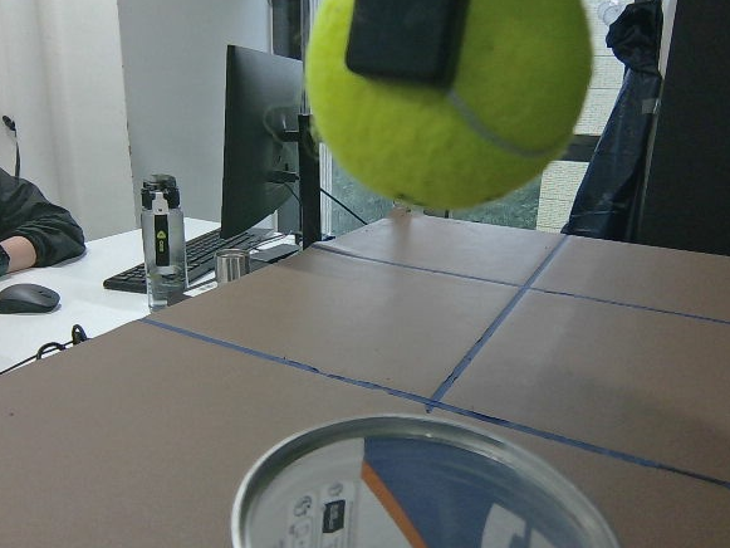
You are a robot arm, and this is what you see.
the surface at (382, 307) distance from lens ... 0.811 meters
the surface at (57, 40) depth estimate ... 2.263 meters
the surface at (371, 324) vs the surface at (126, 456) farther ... The surface at (371, 324)
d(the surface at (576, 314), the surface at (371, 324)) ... 0.288 meters
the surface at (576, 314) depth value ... 0.803 meters
